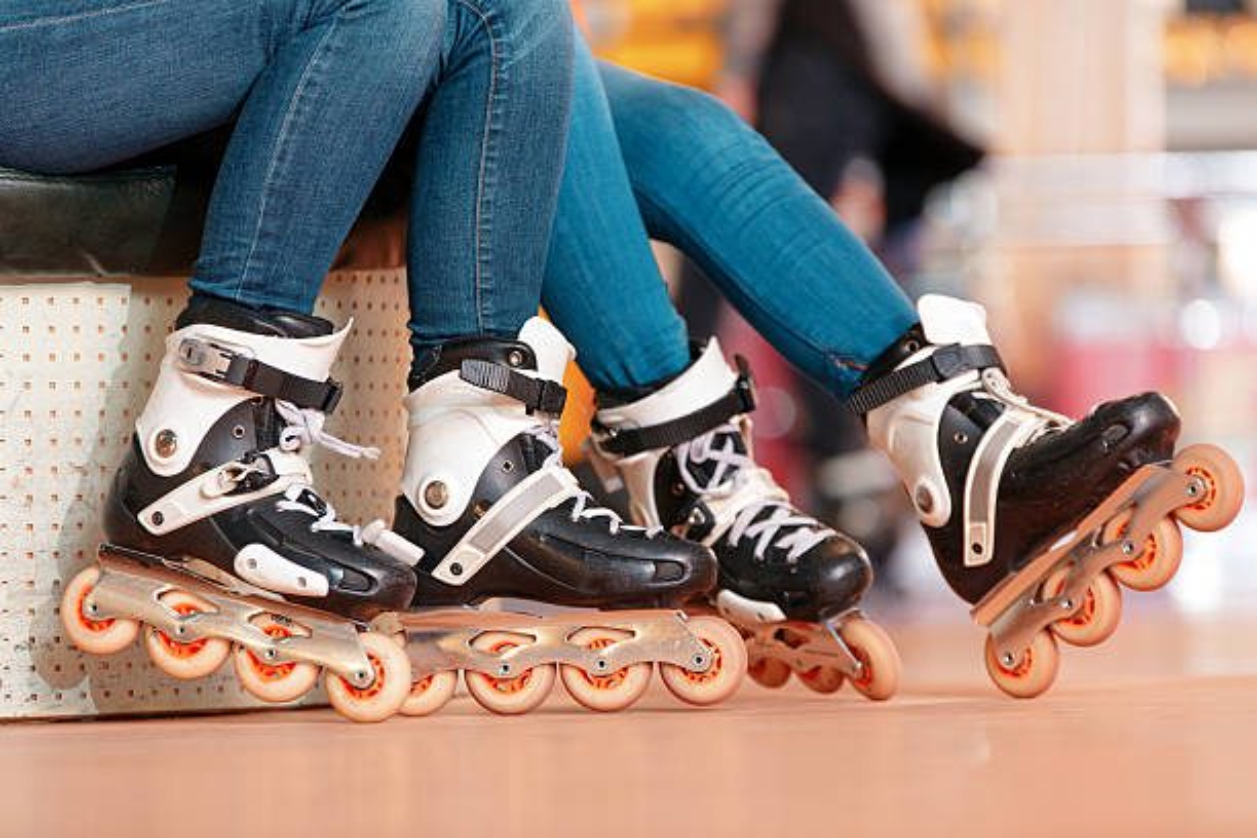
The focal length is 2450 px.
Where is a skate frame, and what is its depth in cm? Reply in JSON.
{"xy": [549, 641], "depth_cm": 222.9}
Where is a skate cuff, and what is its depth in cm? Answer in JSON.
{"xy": [257, 376], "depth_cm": 216.0}
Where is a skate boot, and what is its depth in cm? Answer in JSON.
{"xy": [243, 524], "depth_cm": 215.6}
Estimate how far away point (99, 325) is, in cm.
237.6
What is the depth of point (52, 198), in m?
2.30
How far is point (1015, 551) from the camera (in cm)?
229.4
